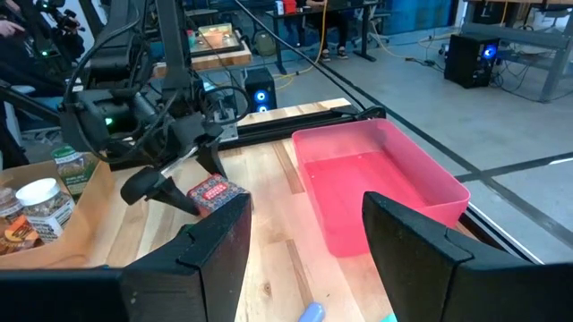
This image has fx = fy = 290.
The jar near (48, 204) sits 43.2 cm from the gripper's fingertips.
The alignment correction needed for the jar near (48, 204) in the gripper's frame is 33.0 cm left and 13.3 cm down.
